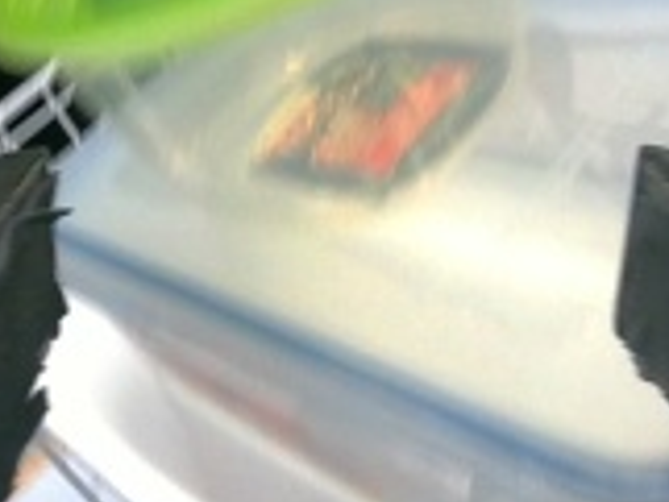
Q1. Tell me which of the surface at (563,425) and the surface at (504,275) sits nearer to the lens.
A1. The surface at (563,425)

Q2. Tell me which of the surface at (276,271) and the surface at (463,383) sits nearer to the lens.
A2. The surface at (463,383)

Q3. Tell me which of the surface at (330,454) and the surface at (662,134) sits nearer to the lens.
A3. The surface at (662,134)

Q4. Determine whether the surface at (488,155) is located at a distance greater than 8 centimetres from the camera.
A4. Yes

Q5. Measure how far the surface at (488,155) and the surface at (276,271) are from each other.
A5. ~4.7 centimetres

